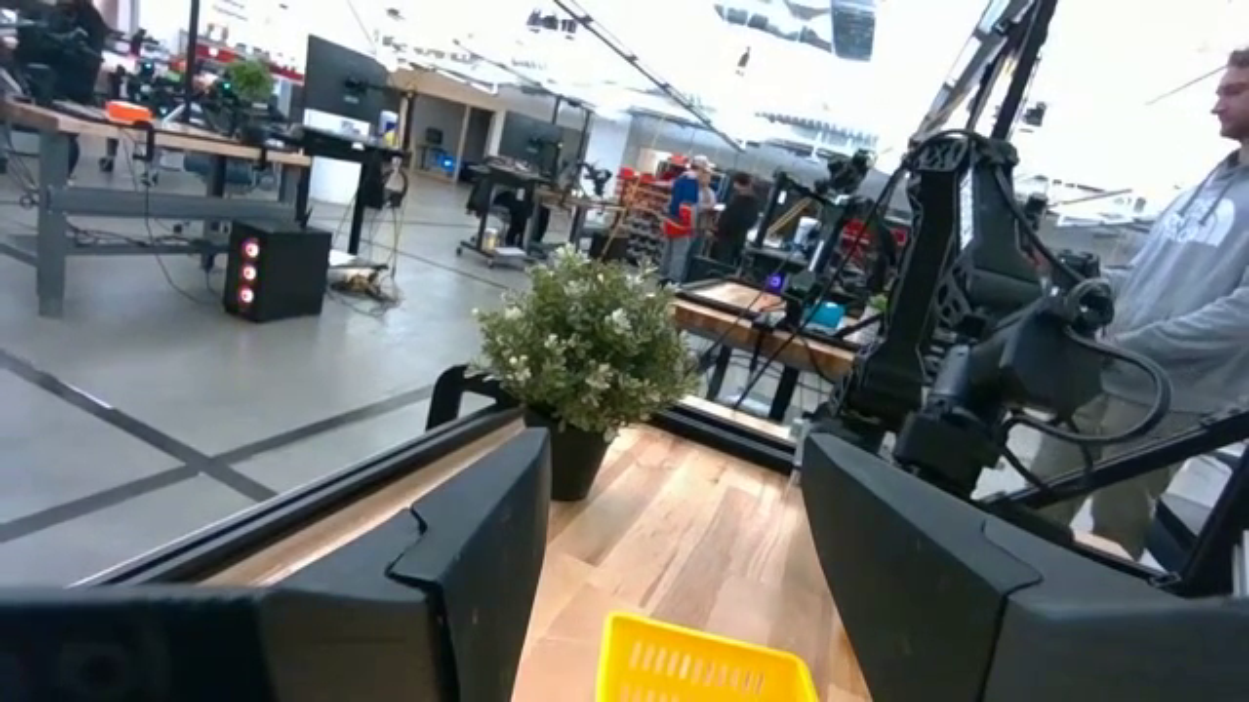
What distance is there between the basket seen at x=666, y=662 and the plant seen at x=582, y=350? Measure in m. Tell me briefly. distance from the basket seen at x=666, y=662 to the plant seen at x=582, y=350 is roughly 0.238 m
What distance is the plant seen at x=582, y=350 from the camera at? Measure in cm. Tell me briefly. The range from the camera to the plant seen at x=582, y=350 is 49.8 cm.
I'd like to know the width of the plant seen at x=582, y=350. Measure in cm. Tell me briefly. Side to side, the width of the plant seen at x=582, y=350 is about 15.1 cm.
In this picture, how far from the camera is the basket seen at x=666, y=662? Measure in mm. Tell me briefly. Seen from the camera, the basket seen at x=666, y=662 lies at a depth of 343 mm.
